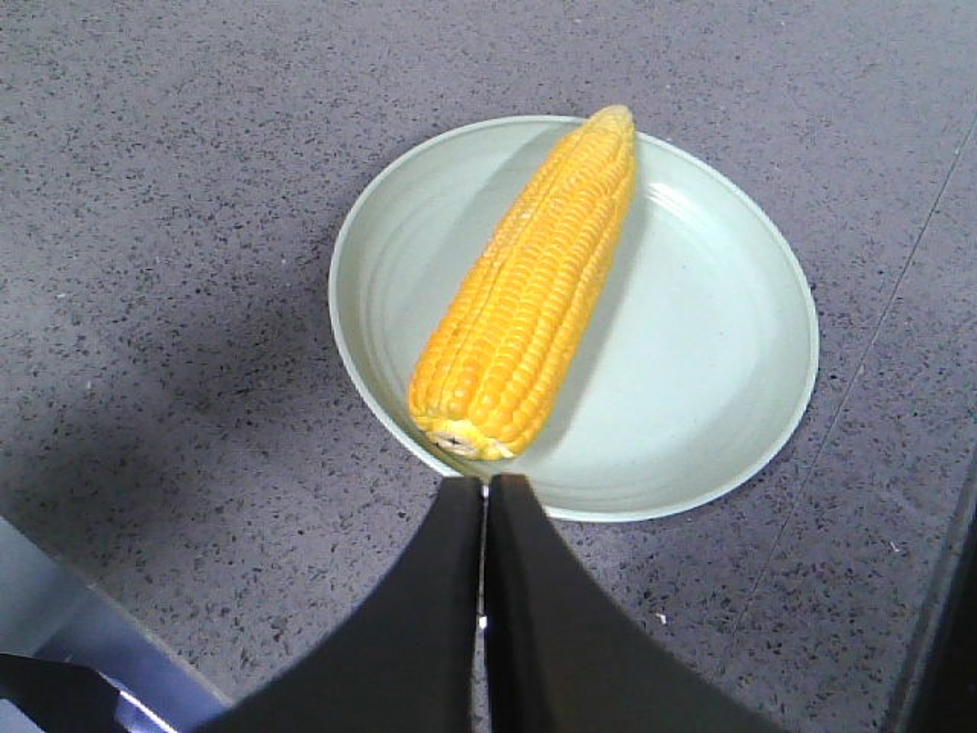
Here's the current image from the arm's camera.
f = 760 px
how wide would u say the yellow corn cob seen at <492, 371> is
1.8 inches
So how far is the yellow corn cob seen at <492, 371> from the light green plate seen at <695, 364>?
4.0 inches
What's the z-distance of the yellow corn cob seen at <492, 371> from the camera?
10.2 inches
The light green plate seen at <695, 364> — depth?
12.4 inches
